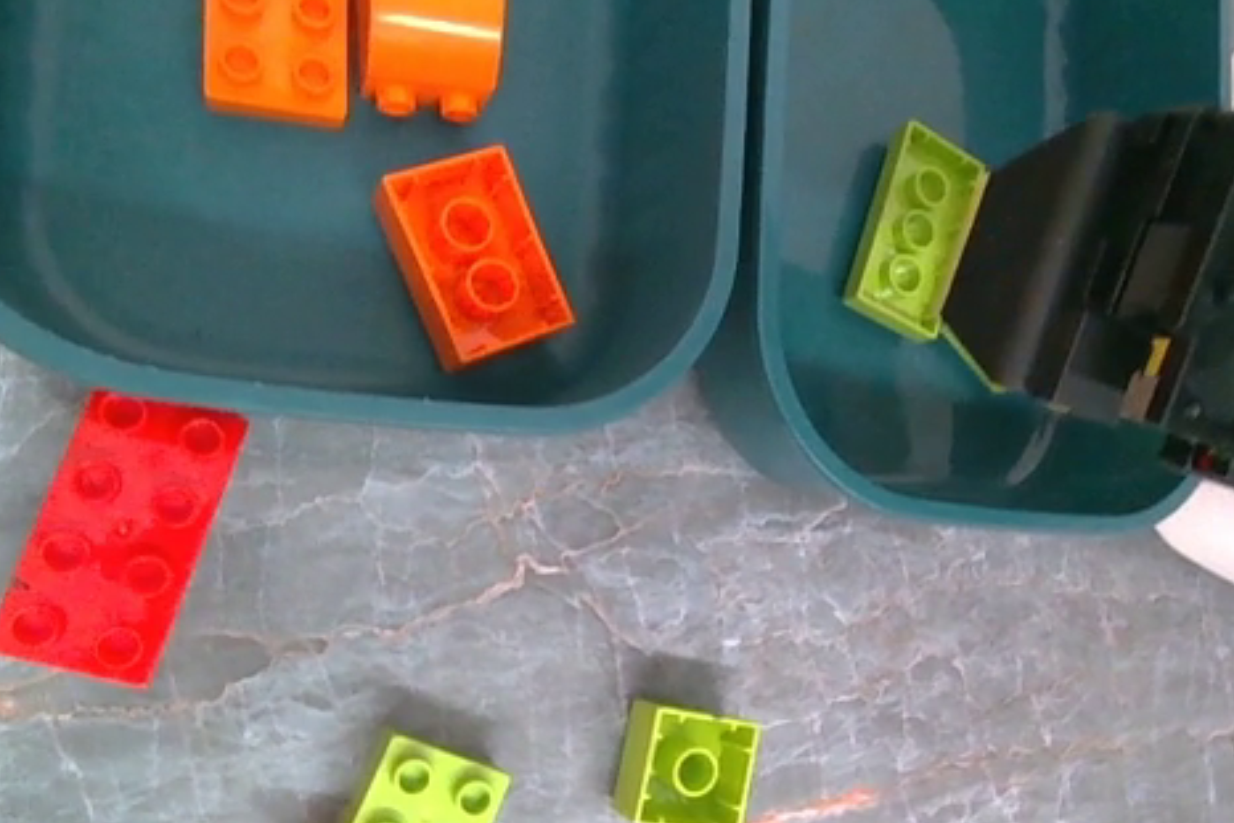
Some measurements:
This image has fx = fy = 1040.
If you covered the left half of this photo with your hand, would most of the long green brick seen at (x=930, y=191) still be visible?
yes
Suppose I flip the picture like a mirror. Where does the long green brick seen at (x=930, y=191) land relative to the orange lego seen at (x=470, y=252): left or right?
left
